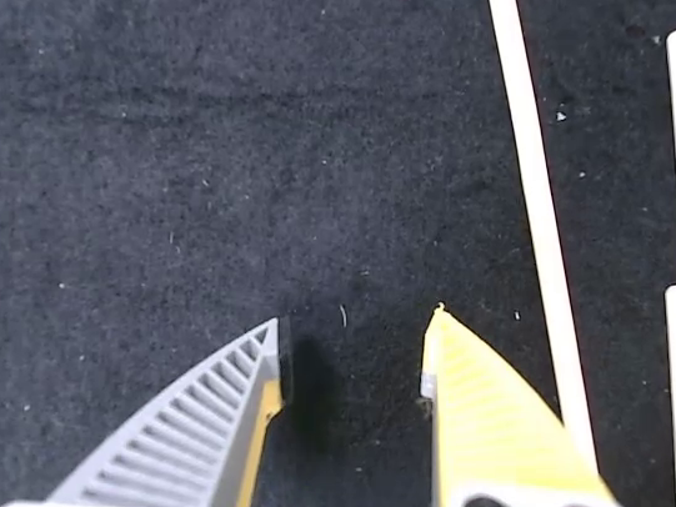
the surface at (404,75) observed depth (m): 0.143
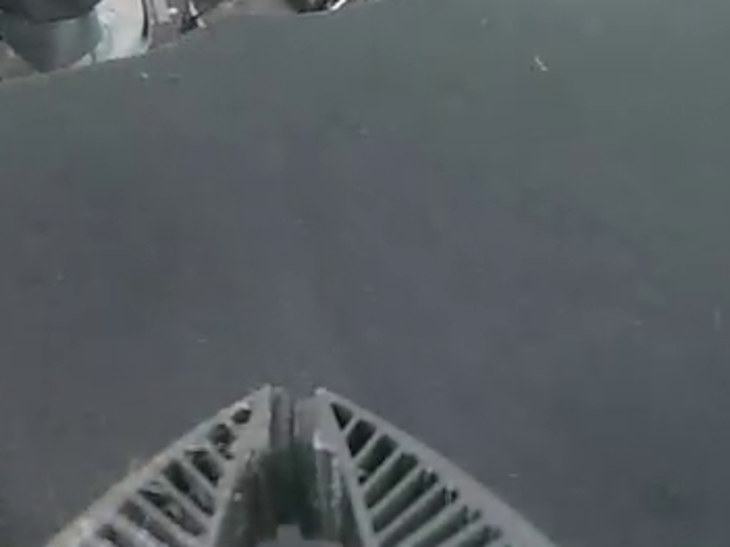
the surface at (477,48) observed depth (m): 0.351
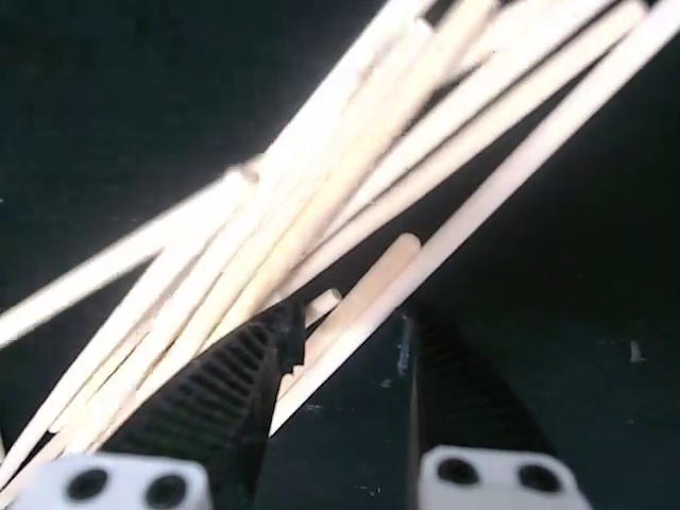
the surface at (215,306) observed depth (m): 0.133
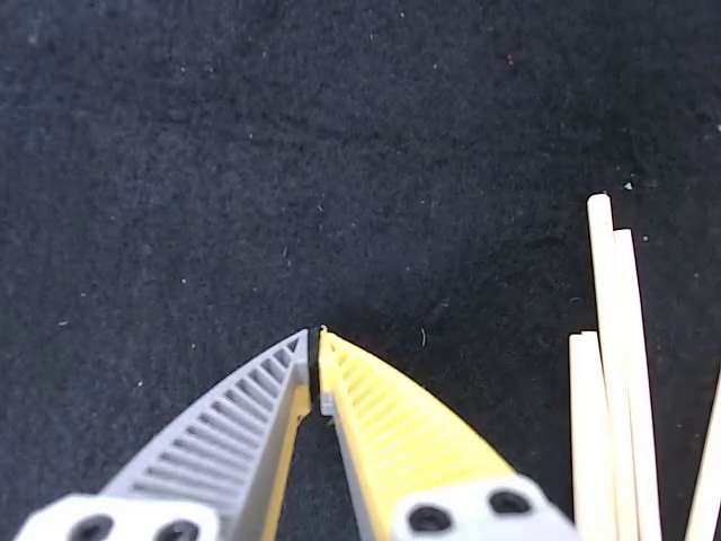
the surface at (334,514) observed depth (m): 0.137
